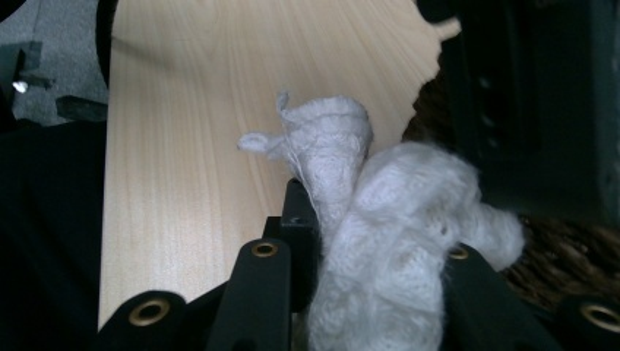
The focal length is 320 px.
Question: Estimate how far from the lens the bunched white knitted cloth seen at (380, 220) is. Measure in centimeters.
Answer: Approximately 6.7 cm

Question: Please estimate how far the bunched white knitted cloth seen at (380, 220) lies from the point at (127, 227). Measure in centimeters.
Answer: Approximately 14.6 cm

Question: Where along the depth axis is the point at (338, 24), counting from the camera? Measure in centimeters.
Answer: Approximately 27.6 cm

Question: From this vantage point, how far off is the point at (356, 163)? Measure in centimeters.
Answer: Approximately 7.8 cm

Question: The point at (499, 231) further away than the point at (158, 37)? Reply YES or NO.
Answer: NO

